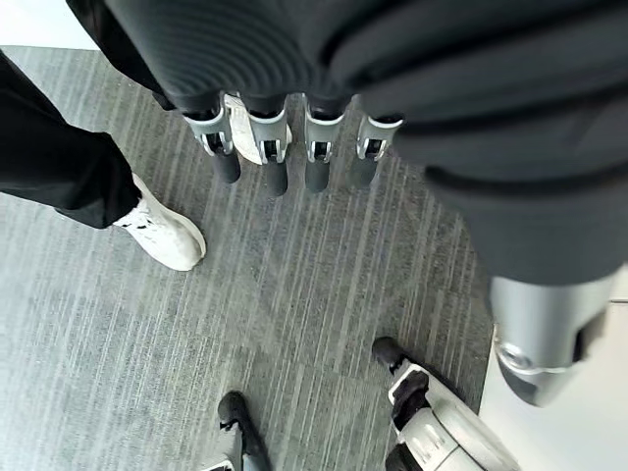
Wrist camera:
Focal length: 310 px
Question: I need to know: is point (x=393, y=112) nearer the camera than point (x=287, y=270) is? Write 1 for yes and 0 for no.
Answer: 1

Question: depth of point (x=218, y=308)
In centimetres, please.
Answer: Looks like 65.8 cm.

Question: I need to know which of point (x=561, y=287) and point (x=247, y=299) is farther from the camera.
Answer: Point (x=247, y=299) is the farther one.

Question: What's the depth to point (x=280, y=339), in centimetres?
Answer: Maybe 63.9 cm.

